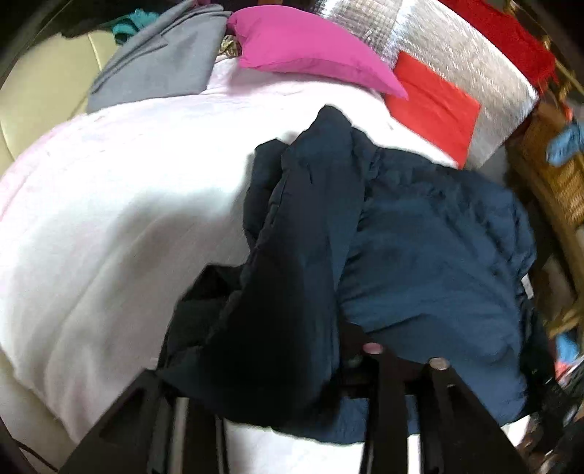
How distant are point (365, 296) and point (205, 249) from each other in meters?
0.12

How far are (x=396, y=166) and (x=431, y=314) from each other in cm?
15.3

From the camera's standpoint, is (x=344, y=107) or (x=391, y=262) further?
(x=344, y=107)

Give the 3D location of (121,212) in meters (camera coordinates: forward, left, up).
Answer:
(0.164, 0.158, 0.035)

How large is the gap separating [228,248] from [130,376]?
0.13m

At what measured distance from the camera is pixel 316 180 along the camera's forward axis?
0.15 m

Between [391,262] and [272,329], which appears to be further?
[391,262]

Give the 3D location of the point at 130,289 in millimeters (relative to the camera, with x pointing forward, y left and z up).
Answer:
(137, 122, -30)

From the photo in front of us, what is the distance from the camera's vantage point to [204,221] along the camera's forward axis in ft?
0.60

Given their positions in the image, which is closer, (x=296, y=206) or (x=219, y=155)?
(x=296, y=206)

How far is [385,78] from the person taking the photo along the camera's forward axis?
0.34 m

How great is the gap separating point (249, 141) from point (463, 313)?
0.29 meters

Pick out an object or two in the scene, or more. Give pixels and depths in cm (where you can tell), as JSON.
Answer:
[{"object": "red cloth", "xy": [434, 109], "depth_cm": 53.2}, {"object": "grey garment", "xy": [157, 61]}, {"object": "silver quilted sheet", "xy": [456, 47]}, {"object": "white bed cover", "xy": [109, 204], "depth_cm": 16.4}, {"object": "large navy garment", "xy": [430, 255], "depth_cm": 15.2}, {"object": "pink pillow", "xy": [310, 55]}]

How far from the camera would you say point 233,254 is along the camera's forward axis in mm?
177

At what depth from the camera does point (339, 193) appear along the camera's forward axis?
15.5 cm

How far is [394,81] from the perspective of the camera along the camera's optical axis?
1.142 ft

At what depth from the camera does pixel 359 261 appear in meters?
0.14

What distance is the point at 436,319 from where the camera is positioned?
0.13m
